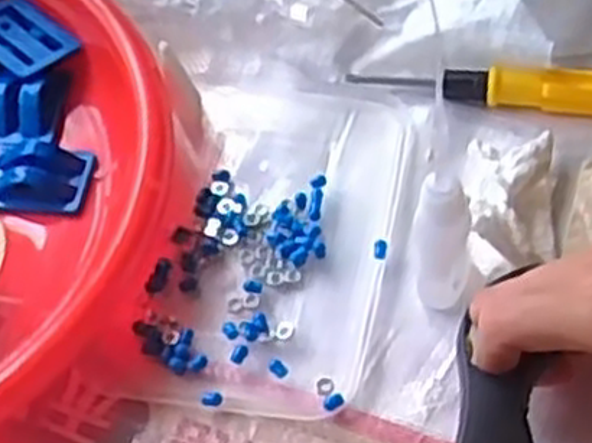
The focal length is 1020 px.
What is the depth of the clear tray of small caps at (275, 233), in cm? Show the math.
Edges: (311, 93), (226, 412)
True size ≈ 14.2 cm
Size in the image = sqrt((311 - 226)^2 + (412 - 93)^2) = 330 px
Distance = focal length * true size / size in the image = 1020 * 14.2 / 330 = 43.9 cm
